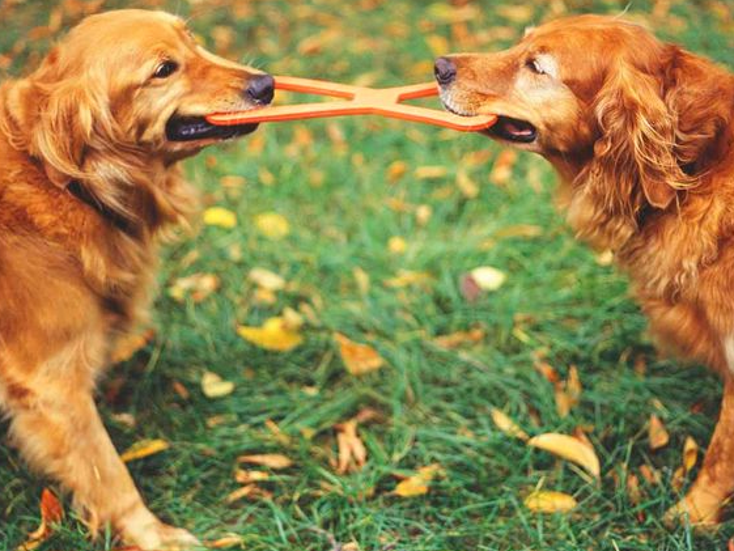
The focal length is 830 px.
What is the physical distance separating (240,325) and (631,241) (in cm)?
194

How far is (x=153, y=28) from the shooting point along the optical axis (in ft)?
9.44

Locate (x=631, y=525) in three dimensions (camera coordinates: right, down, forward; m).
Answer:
(0.98, 0.93, 3.07)

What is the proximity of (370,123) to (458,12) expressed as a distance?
136 cm

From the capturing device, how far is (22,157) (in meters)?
2.76

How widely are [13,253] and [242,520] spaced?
4.25 feet

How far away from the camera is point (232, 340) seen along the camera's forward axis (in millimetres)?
3930

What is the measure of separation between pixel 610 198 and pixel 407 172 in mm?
2180

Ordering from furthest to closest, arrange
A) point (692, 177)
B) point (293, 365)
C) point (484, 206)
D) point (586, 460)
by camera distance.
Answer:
point (484, 206), point (293, 365), point (586, 460), point (692, 177)

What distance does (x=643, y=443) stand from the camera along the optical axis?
337 cm

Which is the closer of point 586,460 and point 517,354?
point 586,460

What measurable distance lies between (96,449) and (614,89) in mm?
2202

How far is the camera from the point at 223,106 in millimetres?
2900

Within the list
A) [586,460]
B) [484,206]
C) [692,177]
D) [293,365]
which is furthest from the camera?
[484,206]

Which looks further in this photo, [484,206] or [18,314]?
[484,206]

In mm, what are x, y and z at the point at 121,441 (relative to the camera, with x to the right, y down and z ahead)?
(-1035, 699, 3510)

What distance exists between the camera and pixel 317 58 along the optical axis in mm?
5646

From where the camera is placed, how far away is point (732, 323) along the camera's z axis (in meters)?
2.67

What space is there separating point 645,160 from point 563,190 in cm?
43

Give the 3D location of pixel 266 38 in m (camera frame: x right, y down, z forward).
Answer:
(-0.71, -1.66, 5.81)

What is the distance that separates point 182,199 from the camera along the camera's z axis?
3.13m

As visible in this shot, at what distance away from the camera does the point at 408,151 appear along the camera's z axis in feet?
16.4
